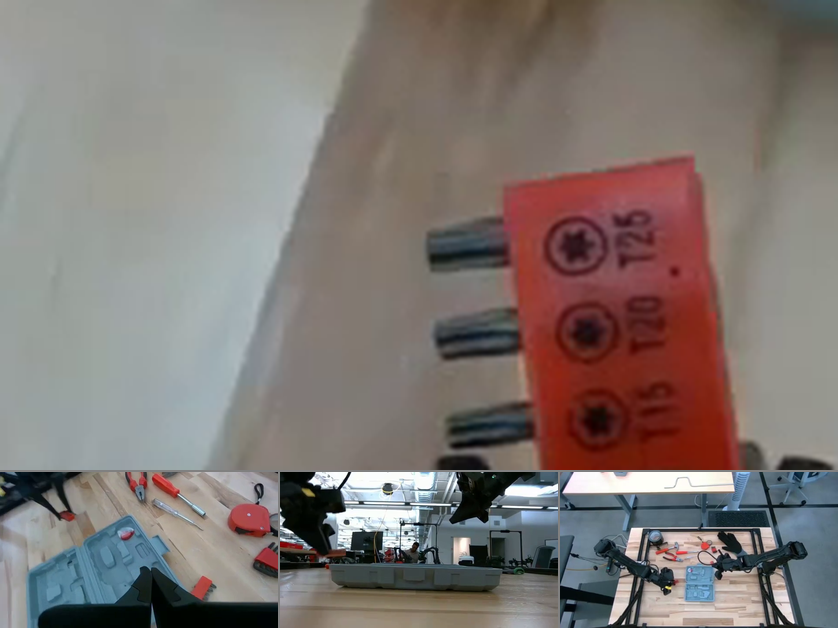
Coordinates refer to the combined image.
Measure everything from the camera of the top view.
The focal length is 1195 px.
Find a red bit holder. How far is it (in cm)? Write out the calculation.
Position in the image: (626, 453)
Edges: (540, 469), (736, 442)
Size in pixels = sqrt((736 - 540)**2 + (469 - 442)**2) = 198 px
True size ~ 1.6 cm
Distance from the camera = focal length * true size / size in pixels = 1195 * 1.6 / 198 = 9.7 cm
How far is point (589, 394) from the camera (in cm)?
10.0
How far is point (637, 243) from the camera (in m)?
0.100
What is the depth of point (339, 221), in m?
0.154
